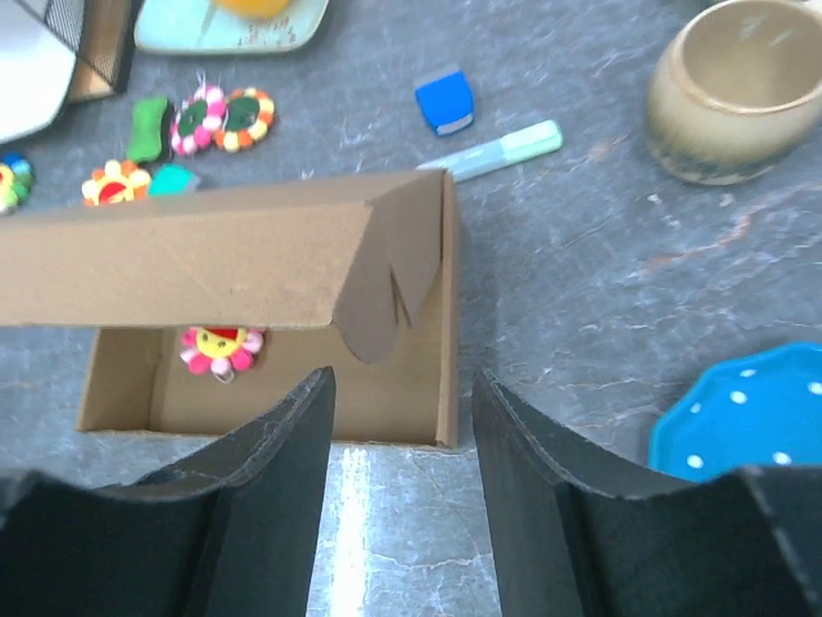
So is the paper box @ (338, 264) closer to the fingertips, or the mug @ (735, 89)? paper box
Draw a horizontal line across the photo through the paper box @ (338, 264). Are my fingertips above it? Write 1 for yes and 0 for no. 0
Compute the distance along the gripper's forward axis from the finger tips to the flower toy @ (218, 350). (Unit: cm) 14.5
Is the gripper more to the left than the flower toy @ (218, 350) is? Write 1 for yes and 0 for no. 0
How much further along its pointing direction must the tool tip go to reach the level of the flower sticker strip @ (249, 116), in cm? 35.1
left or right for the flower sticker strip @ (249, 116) left
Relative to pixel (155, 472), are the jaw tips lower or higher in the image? higher
